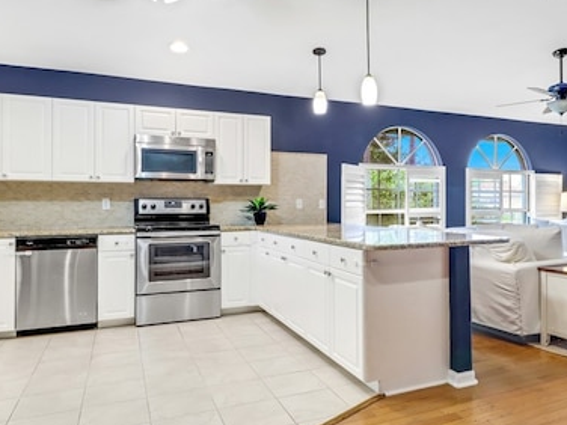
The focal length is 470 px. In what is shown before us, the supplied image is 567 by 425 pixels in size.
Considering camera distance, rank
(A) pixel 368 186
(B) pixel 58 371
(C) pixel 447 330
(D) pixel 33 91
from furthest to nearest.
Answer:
(A) pixel 368 186 → (D) pixel 33 91 → (B) pixel 58 371 → (C) pixel 447 330

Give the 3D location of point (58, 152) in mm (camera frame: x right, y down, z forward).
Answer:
(-2094, -556, 4772)

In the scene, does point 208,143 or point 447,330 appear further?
point 208,143

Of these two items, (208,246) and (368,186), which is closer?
(208,246)

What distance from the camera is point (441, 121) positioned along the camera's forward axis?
6.75 metres

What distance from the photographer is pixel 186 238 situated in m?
4.71

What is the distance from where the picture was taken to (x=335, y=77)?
5470mm

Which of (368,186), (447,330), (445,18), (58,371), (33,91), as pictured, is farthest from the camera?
(368,186)

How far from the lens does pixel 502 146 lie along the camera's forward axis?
731cm

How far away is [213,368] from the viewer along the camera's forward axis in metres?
3.38

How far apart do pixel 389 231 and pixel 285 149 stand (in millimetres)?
2578

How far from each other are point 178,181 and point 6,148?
1558 mm

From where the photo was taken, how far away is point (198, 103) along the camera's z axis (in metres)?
5.58

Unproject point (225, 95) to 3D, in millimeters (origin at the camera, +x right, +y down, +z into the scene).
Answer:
(-650, -1361, 5671)

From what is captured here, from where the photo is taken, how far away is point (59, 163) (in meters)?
4.78

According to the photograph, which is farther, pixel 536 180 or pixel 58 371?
pixel 536 180

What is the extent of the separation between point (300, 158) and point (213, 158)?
48.5 inches

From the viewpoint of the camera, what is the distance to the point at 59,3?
4017 mm

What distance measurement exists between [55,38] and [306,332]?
3434mm

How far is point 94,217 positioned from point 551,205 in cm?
682

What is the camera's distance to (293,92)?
5.80m

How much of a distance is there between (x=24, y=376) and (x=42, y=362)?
0.92 feet

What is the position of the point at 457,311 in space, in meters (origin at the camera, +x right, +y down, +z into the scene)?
(1.12, 0.64, 2.89)
